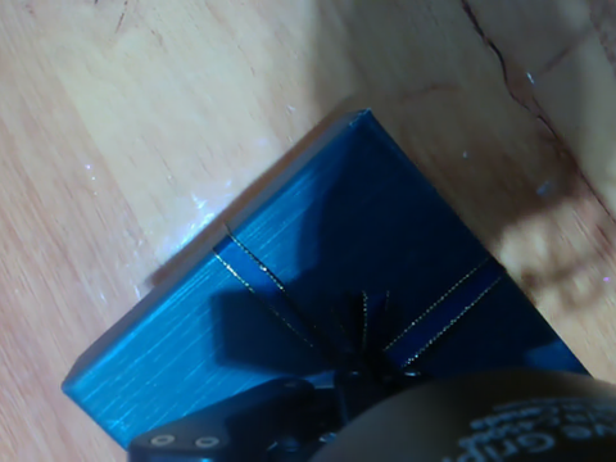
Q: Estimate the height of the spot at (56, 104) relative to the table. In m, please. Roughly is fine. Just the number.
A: 0.00
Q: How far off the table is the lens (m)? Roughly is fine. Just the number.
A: 0.33
